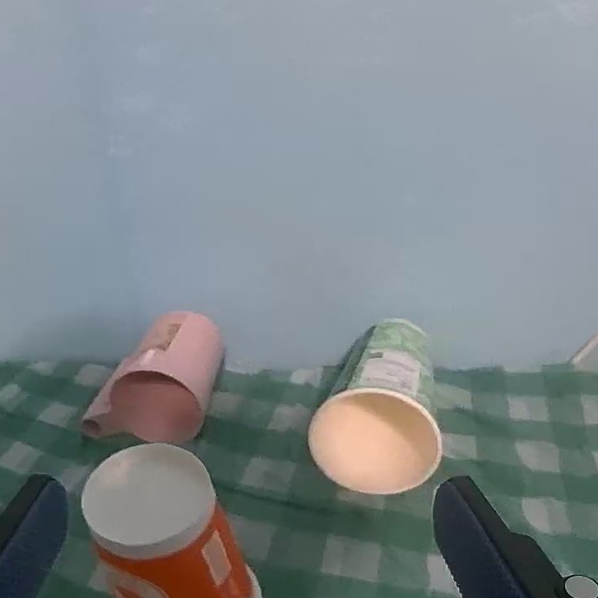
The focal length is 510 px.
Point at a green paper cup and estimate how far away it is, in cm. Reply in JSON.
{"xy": [375, 436], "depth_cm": 37.1}
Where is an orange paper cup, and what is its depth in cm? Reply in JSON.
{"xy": [187, 595], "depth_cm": 21.2}
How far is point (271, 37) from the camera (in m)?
0.311
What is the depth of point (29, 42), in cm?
33.0
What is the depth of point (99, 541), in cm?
19.6
